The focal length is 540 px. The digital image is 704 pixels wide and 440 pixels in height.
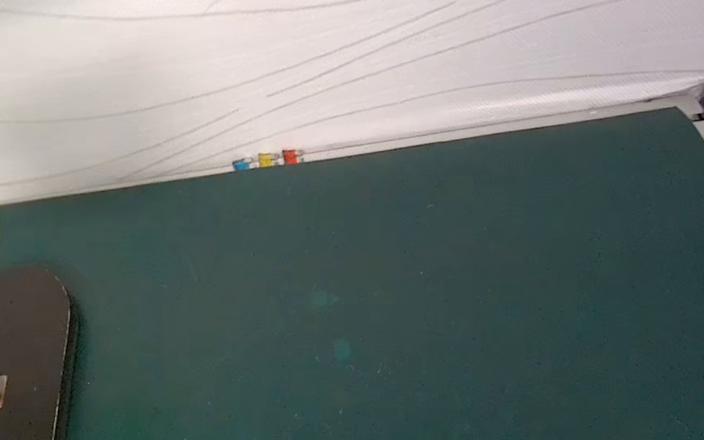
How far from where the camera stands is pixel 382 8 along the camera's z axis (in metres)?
0.46

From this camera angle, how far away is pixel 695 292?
48.1 centimetres

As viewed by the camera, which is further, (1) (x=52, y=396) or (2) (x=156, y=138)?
(2) (x=156, y=138)

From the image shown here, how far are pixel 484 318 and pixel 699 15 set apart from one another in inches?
10.34

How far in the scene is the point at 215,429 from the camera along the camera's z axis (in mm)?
379

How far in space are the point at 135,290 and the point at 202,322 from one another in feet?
0.23

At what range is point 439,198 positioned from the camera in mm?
525

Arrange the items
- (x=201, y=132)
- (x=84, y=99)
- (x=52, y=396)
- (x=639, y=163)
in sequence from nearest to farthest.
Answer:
(x=52, y=396) → (x=84, y=99) → (x=201, y=132) → (x=639, y=163)

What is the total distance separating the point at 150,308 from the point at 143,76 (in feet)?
0.60

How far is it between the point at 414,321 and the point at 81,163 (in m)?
0.34

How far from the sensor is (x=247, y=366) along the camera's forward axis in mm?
414

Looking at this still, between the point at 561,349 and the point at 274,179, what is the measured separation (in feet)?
0.87

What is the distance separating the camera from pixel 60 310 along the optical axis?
40.8 centimetres

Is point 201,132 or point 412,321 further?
point 201,132

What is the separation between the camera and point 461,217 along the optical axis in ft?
1.69

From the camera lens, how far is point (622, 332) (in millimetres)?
457

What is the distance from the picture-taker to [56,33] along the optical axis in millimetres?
395

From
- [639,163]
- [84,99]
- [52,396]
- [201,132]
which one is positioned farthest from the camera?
[639,163]

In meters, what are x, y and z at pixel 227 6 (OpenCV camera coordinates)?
(-0.096, -0.148, 0.418)

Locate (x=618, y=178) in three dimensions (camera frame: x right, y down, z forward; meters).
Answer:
(0.207, -0.026, 0.545)

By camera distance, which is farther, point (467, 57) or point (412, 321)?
point (467, 57)

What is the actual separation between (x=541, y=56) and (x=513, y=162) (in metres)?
0.08

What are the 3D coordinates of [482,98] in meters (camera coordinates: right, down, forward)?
(0.103, -0.095, 0.546)
